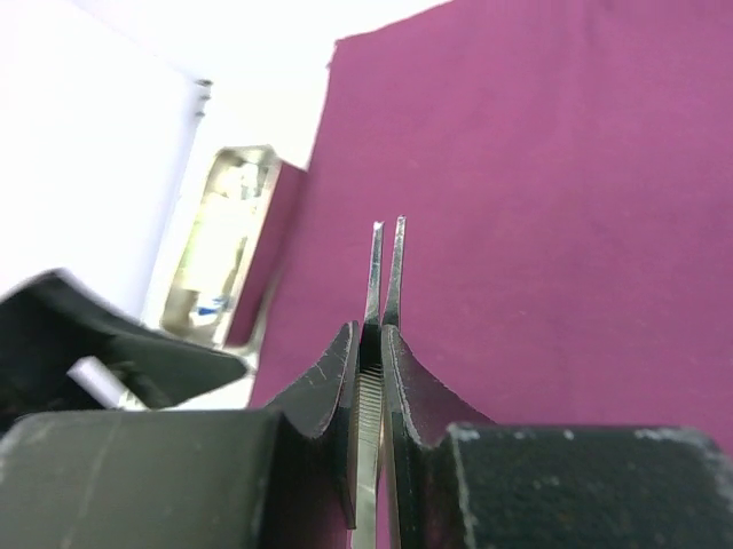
depth from camera for the steel tray at (243, 152)
54.2 centimetres
how far apart the surface at (409, 368) and the steel tray at (243, 152)
50.3 centimetres
From the surface at (383, 85), how far is the surface at (322, 204)?
13.4 centimetres
Any idea how far the surface at (432, 403) is from the surface at (640, 337)?
22.8 centimetres
quick q: the surface at (322, 204) farther from cam than the surface at (409, 368)?
Yes
what is distance of the surface at (432, 403) to the camera
8.3 centimetres
